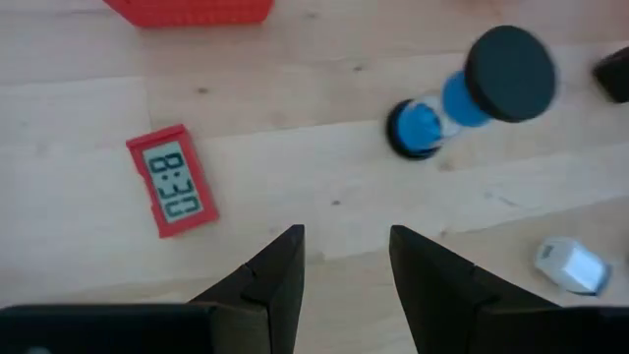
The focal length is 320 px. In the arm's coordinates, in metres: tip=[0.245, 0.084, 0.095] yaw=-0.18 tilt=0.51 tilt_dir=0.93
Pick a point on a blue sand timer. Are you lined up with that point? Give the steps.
Blue sand timer: pixel (462, 98)
Going straight down, the gripper lands at: (293, 225)
Error right in the picture ≈ 0.069 m
Error up in the picture ≈ 0.063 m
Picture right, in the arm's axes = (cos(yaw), sin(yaw)) = (cos(-0.18), sin(-0.18)) = (0.984, -0.179)
Picture up, in the arm's axes = (-sin(yaw), cos(yaw)) = (0.179, 0.984)
Move = error right * picture right + error up * picture up = 0.069 * (0.984, -0.179) + 0.063 * (0.179, 0.984) = (0.079, 0.050) m
New position = tip + move = (0.245, 0.084) + (0.079, 0.050) = (0.324, 0.134) m
Length of the move = sqrt(0.079^2 + 0.050^2) = 0.093 m
Lined up (within 0.02 m)? 0.093 >= 0.02, so no
